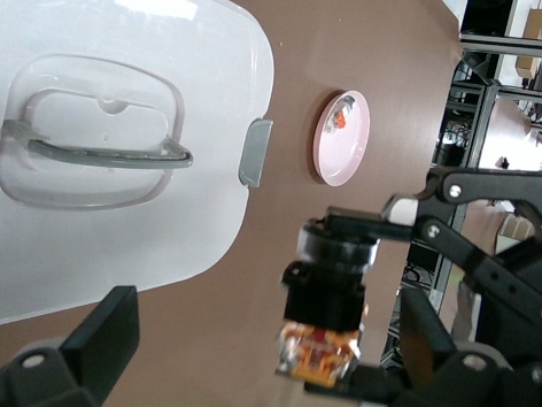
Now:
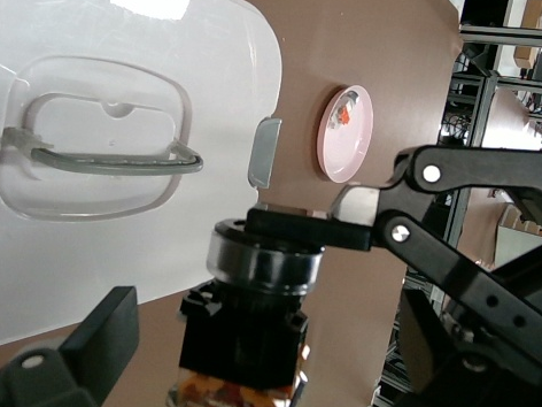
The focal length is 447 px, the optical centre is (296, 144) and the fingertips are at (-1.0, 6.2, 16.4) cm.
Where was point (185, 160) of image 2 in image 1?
[175, 156]
